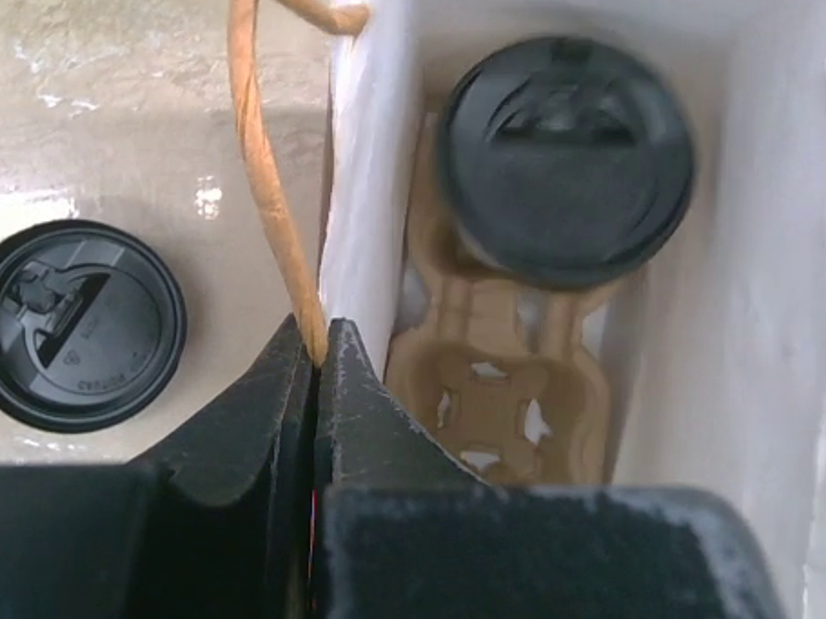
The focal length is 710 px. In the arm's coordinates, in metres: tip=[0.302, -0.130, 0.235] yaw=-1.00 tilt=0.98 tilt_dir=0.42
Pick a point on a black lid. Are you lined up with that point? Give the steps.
Black lid: pixel (69, 307)
Where the gripper would land if lowered straight down: (244, 312)
Gap right in the picture ~ -0.080 m
Gap up in the picture ~ 0.003 m
Picture right, in the arm's axes = (cos(yaw), sin(yaw)) = (cos(-1.00), sin(-1.00)) = (0.540, -0.841)
Picture up, in the arm's axes = (-sin(yaw), cos(yaw)) = (0.841, 0.540)
Move = gap right * picture right + gap up * picture up = -0.080 * (0.540, -0.841) + 0.003 * (0.841, 0.540) = (-0.041, 0.069) m
Target = tip + move = (0.302, -0.130) + (-0.041, 0.069) = (0.261, -0.061) m
Length of the move = sqrt((-0.041)**2 + 0.069**2) = 0.080 m
Lined up (within 0.02 m)? 0.080 >= 0.02, so no
